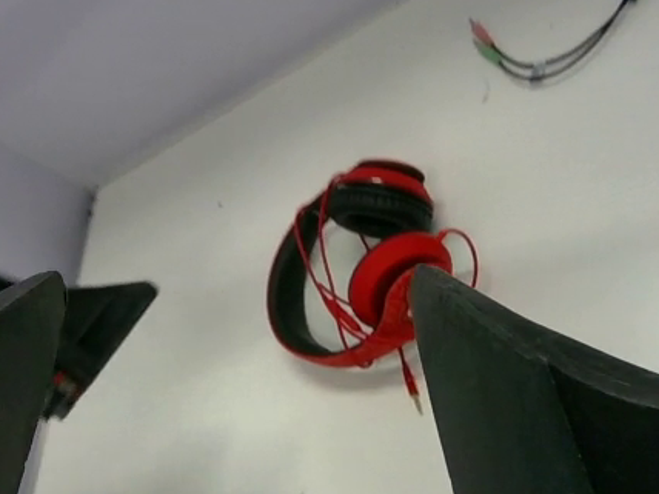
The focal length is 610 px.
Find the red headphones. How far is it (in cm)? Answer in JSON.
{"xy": [379, 200], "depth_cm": 48.2}
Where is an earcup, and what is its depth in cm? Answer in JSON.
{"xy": [402, 251], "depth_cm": 44.5}
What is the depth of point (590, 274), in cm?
42.0
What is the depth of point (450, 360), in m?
0.121
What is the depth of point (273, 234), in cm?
66.8
